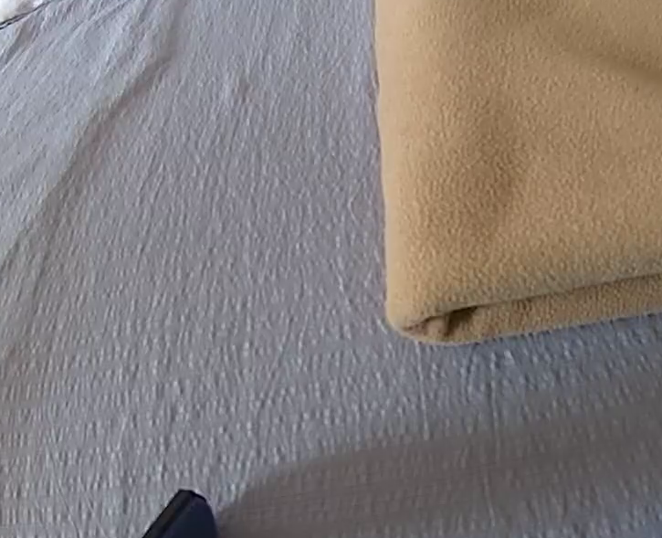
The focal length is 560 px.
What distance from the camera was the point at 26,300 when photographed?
168mm

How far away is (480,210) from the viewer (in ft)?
0.376

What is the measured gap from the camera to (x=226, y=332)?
143mm

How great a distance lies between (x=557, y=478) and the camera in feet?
0.349

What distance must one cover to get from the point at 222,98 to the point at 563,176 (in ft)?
0.461

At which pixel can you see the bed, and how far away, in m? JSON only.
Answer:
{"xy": [178, 295], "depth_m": 0.153}

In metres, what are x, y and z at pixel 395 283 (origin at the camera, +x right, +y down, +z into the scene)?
(0.014, 0.003, 0.120)

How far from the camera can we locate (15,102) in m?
0.256

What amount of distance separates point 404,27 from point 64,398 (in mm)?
138

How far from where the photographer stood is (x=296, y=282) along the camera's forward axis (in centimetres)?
14.9

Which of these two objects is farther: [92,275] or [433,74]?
[92,275]

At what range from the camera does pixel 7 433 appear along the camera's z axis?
140 millimetres

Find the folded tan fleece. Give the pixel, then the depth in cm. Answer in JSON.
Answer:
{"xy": [637, 110], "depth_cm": 11.2}

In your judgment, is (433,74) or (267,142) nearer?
(433,74)

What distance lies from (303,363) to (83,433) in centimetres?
6.3

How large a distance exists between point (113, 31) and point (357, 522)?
278mm

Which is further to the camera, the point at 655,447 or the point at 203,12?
the point at 203,12

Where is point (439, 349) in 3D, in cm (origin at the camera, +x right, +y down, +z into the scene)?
(2.6, 1.9, 13.0)

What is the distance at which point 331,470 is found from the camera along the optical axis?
11.7 cm
